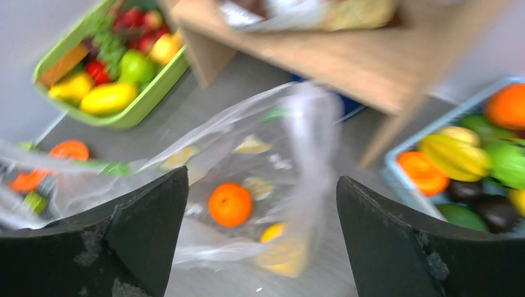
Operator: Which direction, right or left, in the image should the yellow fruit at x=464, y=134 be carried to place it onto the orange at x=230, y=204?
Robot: left
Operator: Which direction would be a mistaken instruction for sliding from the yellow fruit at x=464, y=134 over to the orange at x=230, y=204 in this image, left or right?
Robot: right
